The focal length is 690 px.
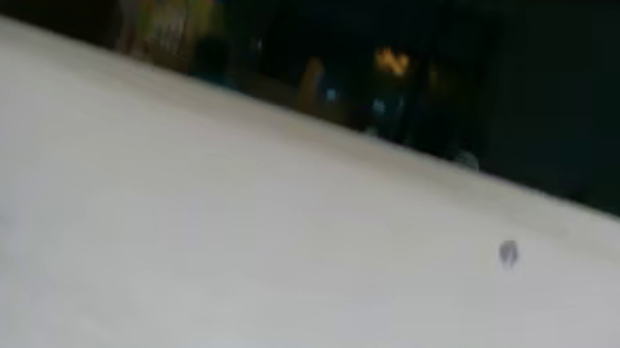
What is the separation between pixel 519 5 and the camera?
2.471ft

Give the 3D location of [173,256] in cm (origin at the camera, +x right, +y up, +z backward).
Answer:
(-14.3, -8.6, -70.9)

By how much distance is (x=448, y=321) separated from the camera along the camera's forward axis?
0.647 meters

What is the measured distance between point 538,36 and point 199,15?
1.268ft

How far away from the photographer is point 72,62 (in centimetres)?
74.3

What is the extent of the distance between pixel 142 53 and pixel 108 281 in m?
0.288

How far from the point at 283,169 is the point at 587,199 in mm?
309

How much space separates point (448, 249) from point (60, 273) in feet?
1.366

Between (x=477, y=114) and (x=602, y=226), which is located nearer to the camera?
(x=602, y=226)

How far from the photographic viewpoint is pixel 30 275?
0.747 metres

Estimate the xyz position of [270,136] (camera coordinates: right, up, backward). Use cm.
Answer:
(-4.1, 3.8, -69.0)

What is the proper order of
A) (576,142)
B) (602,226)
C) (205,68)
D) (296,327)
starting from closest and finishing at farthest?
(602,226)
(296,327)
(576,142)
(205,68)

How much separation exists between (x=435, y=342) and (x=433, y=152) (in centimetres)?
20.9

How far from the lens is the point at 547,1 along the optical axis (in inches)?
29.38

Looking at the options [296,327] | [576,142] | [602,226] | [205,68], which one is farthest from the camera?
[205,68]

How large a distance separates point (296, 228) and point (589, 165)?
1.005ft

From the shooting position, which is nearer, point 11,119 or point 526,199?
point 526,199

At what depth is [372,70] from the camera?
780mm

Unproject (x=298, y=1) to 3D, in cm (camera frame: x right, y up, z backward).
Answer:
(-1.5, 20.2, -80.5)

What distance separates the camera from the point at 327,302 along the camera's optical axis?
0.672 metres

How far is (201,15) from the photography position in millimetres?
825

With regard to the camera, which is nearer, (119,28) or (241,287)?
(241,287)

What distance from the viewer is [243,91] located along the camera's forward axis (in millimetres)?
804
